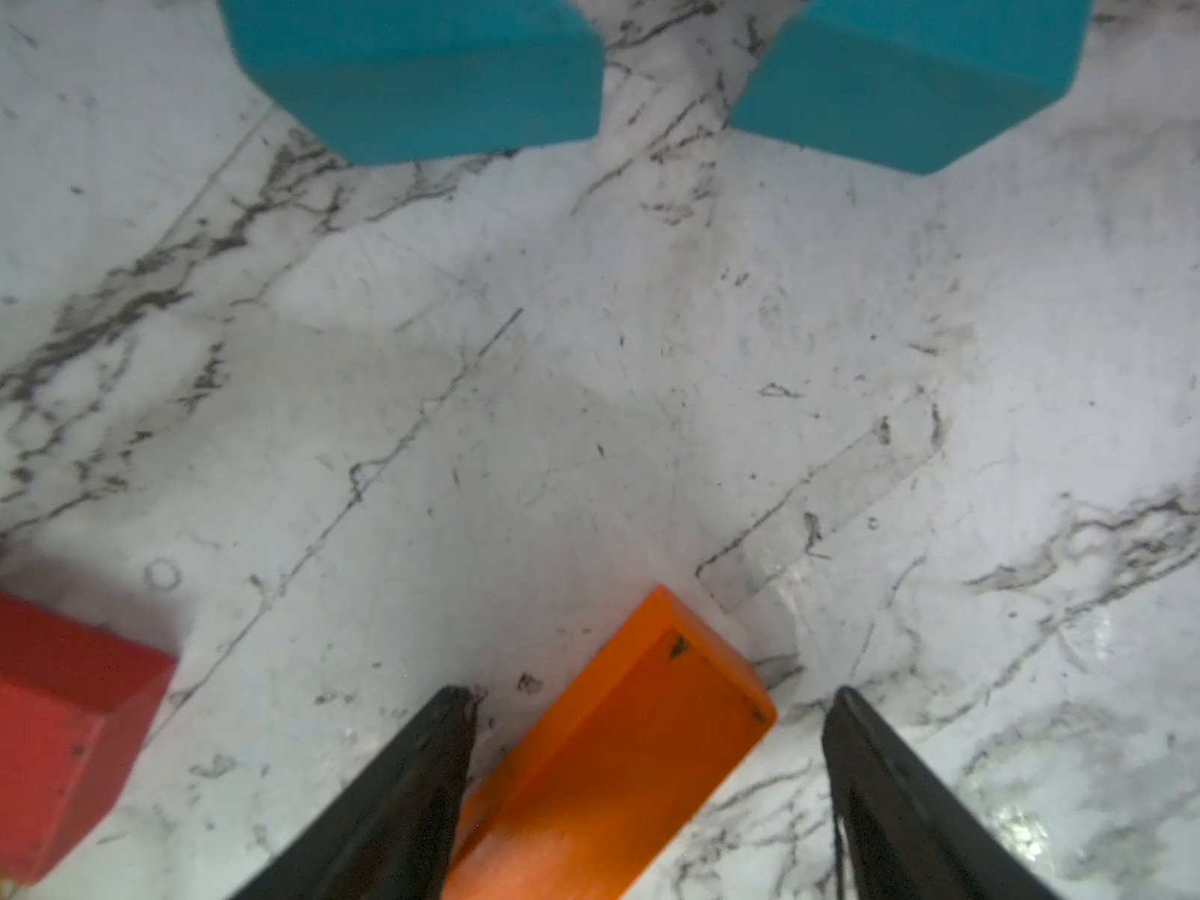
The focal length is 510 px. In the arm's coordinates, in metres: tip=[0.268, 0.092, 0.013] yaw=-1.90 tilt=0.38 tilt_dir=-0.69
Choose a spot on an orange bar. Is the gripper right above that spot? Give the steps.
Orange bar: at (631, 748)
Where the gripper would land: (658, 726)
Error right in the picture: about -0.005 m
Error up in the picture: about 0.003 m
Picture right, in the arm's axes = (cos(yaw), sin(yaw)) = (cos(-1.90), sin(-1.90)) = (-0.323, -0.946)
Picture up, in the arm's axes = (-sin(yaw), cos(yaw)) = (0.946, -0.323)
Move = error right * picture right + error up * picture up = -0.005 * (-0.323, -0.946) + 0.003 * (0.946, -0.323) = (0.004, 0.004) m
Goal = tip + move = (0.268, 0.092) + (0.004, 0.004) = (0.272, 0.096) m
Distance to move = sqrt(0.004^2 + 0.004^2) = 0.006 m
Lined up (within 0.02 m)? 0.006 < 0.02, so yes
